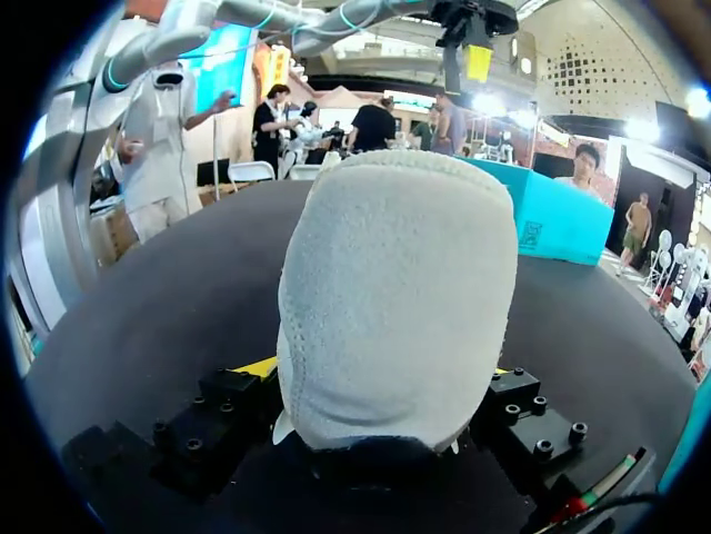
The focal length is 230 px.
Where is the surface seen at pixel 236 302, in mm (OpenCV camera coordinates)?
(-120, 25, 183)

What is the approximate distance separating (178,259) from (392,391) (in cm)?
32.6

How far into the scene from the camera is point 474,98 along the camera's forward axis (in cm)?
400.8

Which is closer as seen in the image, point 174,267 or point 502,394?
point 502,394

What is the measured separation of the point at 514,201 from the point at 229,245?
43.5 cm

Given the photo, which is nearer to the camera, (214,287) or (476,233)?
(476,233)

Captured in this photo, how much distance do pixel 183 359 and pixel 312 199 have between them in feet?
0.507

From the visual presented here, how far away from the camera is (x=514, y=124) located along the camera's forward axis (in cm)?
395.6

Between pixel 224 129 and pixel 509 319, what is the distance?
405.6 cm

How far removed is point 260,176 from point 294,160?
1.486 meters

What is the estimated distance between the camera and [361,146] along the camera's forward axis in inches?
68.35

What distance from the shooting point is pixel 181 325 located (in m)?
0.145

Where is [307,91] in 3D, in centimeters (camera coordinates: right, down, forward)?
(-162.2, -461.3, 446.3)

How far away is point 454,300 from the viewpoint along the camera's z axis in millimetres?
54

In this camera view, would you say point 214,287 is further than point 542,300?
No

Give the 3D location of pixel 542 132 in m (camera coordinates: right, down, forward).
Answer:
(4.150, -3.397, 3.732)

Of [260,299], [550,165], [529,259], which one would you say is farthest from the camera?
[550,165]

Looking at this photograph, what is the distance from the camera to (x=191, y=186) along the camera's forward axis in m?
0.751

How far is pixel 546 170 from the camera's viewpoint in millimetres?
3873

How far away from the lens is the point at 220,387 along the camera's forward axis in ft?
0.198

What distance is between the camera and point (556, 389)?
11.7 cm

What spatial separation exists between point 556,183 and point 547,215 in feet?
0.190

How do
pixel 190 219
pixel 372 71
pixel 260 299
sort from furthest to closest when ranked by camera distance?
pixel 372 71 → pixel 190 219 → pixel 260 299
